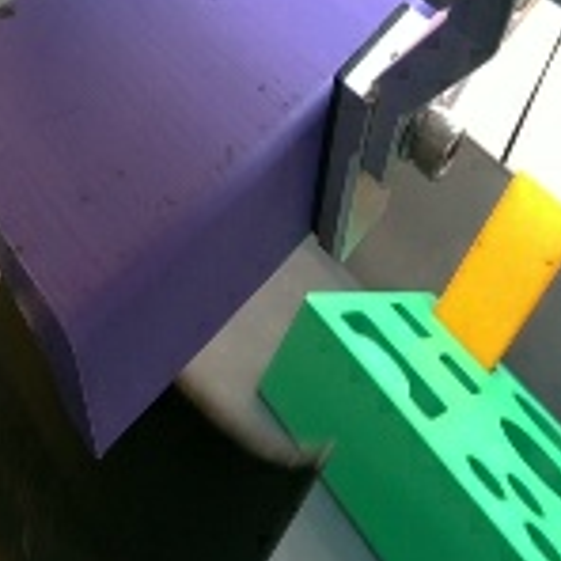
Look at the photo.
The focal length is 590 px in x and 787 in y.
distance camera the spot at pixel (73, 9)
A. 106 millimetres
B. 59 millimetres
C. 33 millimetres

A

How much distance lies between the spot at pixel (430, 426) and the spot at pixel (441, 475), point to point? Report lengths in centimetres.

2.2 centimetres

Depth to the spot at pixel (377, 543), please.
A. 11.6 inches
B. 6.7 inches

A

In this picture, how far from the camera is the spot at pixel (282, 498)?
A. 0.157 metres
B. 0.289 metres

A

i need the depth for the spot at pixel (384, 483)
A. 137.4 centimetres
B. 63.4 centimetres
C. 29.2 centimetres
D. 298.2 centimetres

C

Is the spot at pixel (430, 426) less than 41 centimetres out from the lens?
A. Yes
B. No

A

